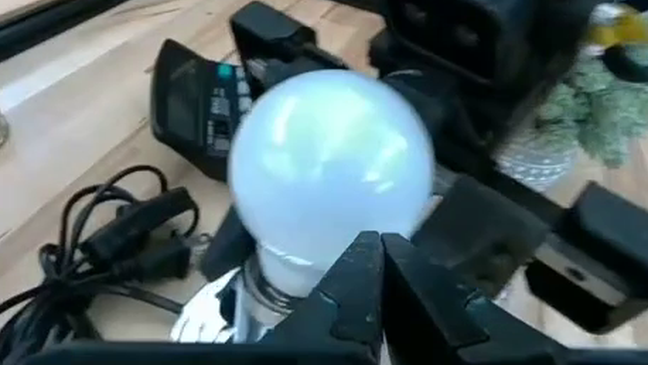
greater camera distance (the spot at (34, 287), the spot at (497, 145)) = The spot at (34, 287).
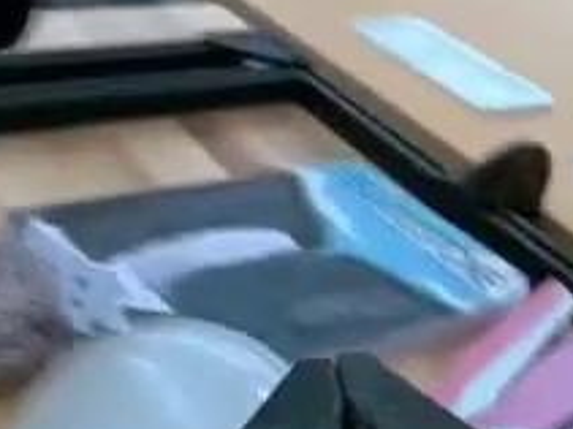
greater camera distance (the spot at (4, 166), the spot at (186, 302)) = The spot at (4, 166).
